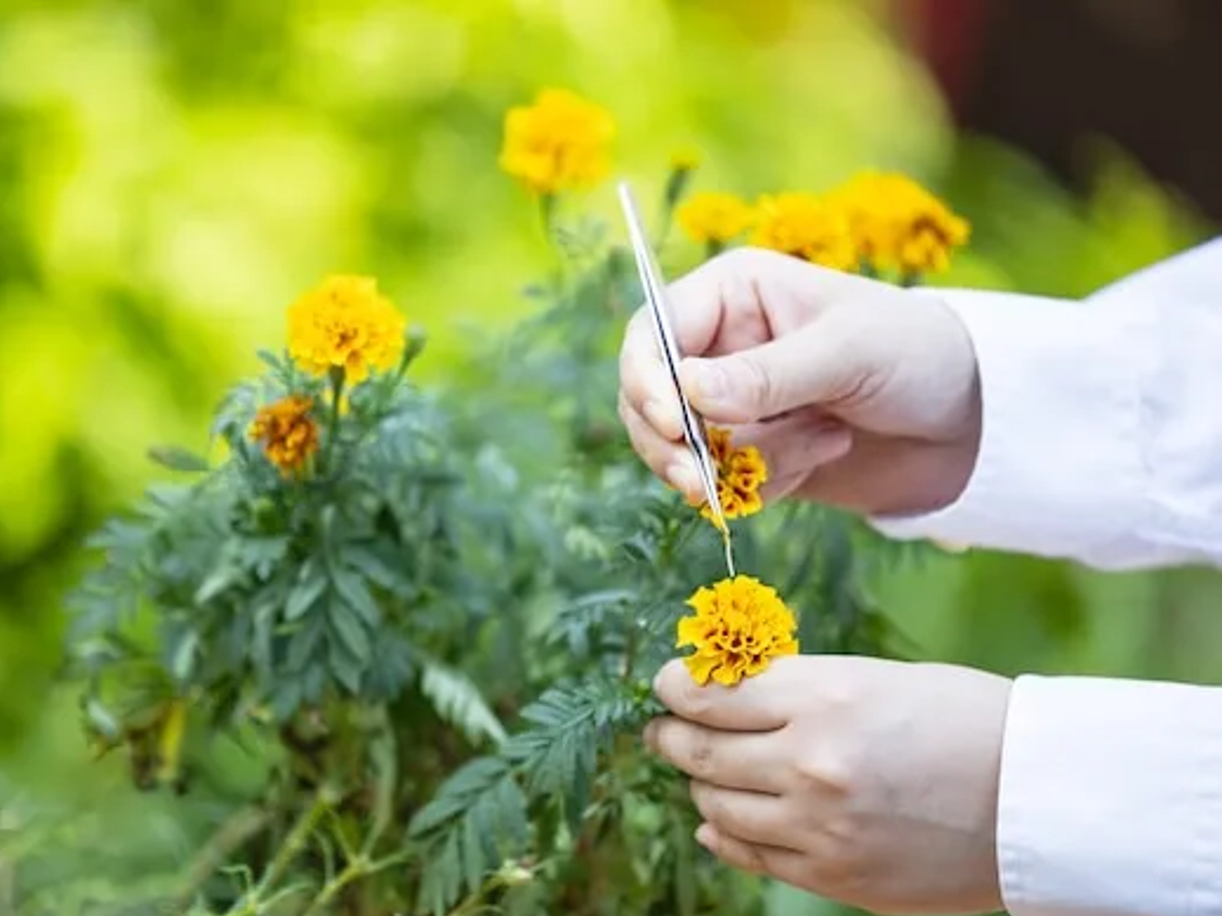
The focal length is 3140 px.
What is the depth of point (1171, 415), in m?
1.05
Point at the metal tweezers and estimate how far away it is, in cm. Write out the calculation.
Pixel: (672, 361)
Edge pixels: (620, 182), (733, 573)
Span in the image = √((733 − 620)² + (573 − 182)²) = 407 px
Actual span ≈ 11.8 cm
Depth = focal length × actual span ÷ span in the image = 3140 × 11.8 ÷ 407 = 91.0 cm
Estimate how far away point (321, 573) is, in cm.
97.0
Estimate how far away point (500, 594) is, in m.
1.04
